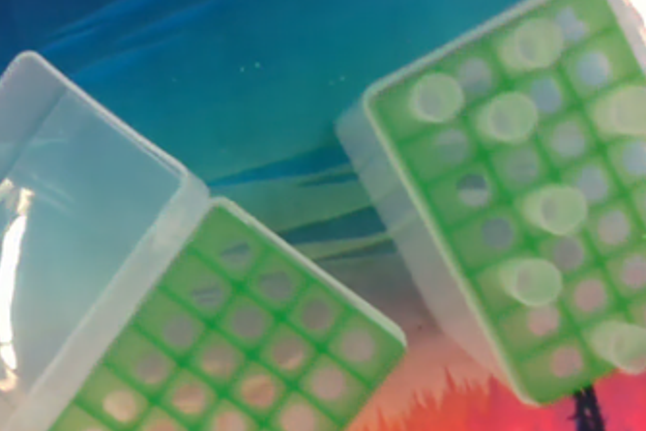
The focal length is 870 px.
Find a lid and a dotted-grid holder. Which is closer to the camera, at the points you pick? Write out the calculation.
Lid: pixel (22, 259), depth ≈ 44.0 cm
Dotted-grid holder: pixel (525, 130), depth ≈ 28.7 cm
Compare the depths: 28.7 < 44.0
Closer: dotted-grid holder
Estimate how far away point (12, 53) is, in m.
0.434
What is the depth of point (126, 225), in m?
0.438
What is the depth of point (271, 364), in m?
0.305
